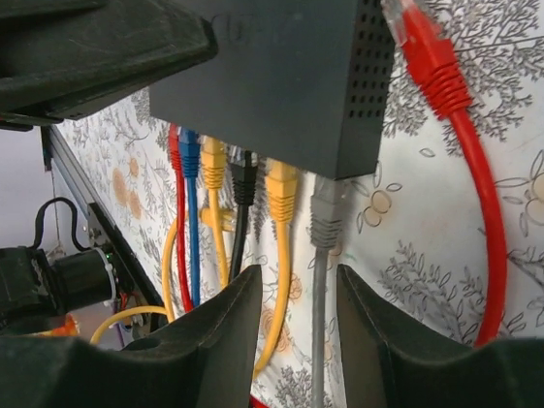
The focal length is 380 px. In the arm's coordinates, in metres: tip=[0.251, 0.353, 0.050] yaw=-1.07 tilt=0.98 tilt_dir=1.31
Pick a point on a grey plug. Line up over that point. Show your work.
Grey plug: at (326, 215)
Spot straight below the gripper: (355, 253)
Offset right in the image ≈ -0.001 m
Offset up in the image ≈ 0.020 m
Image right, in the arm's axes = (cos(yaw), sin(yaw)) = (cos(-1.07), sin(-1.07)) = (0.480, -0.877)
Image up, in the arm's axes = (-sin(yaw), cos(yaw)) = (0.877, 0.480)
Move = offset right * image right + offset up * image up = -0.001 * (0.480, -0.877) + 0.020 * (0.877, 0.480) = (0.017, 0.010) m
New position = tip + move = (0.251, 0.353) + (0.017, 0.010) = (0.268, 0.363) m
Length of the move = sqrt(0.017^2 + 0.010^2) = 0.01972 m
Lined up to begin with (within 0.02 m)? 0.01972 < 0.02, so yes
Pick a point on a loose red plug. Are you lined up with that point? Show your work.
Loose red plug: at (418, 36)
Spot straight below the gripper: (355, 253)
Offset right in the image ≈ 0.035 m
Offset up in the image ≈ 0.082 m
Image right, in the arm's axes = (cos(yaw), sin(yaw)) = (cos(-1.07), sin(-1.07)) = (0.480, -0.877)
Image up, in the arm's axes = (-sin(yaw), cos(yaw)) = (0.877, 0.480)
Move = offset right * image right + offset up * image up = 0.035 * (0.480, -0.877) + 0.082 * (0.877, 0.480) = (0.089, 0.009) m
New position = tip + move = (0.251, 0.353) + (0.089, 0.009) = (0.340, 0.362) m
Length of the move = sqrt(0.089^2 + 0.009^2) = 0.089 m
Lined up (within 0.02 m)? 0.089 >= 0.02, so no
